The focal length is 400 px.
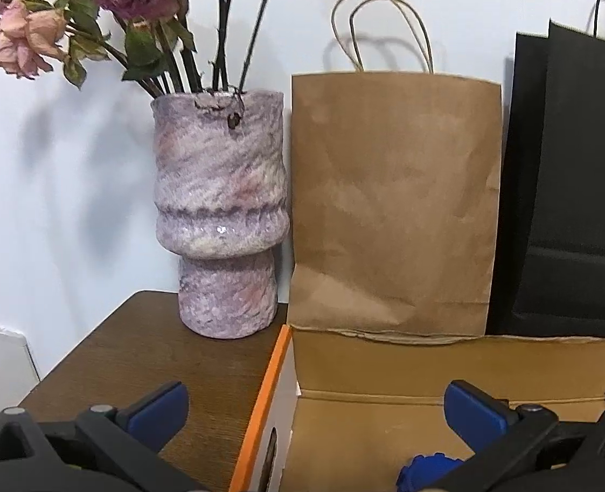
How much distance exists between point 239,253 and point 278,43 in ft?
0.767

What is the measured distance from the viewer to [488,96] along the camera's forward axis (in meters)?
0.331

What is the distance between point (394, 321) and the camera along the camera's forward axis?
383 mm

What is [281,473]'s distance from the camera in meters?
0.236

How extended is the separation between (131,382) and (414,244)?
29.1cm

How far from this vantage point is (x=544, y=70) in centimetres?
27.0

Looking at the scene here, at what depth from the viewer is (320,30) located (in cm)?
38.8

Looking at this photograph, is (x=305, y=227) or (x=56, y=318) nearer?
(x=305, y=227)

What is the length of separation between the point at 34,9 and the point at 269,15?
0.809 feet

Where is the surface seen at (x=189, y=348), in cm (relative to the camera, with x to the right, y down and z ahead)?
(-11.4, 10.1, 38.4)

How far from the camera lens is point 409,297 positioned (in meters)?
0.378

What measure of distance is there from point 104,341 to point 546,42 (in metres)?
0.516

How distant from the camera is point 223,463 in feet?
0.812

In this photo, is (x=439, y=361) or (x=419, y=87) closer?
(x=439, y=361)

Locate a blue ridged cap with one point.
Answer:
(428, 472)

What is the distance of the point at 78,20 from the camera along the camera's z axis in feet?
0.983

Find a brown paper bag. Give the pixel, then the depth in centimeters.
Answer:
(395, 194), 36.4 centimeters

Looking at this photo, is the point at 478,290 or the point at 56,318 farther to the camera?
the point at 56,318

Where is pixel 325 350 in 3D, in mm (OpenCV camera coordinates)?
(17, 78, 298)
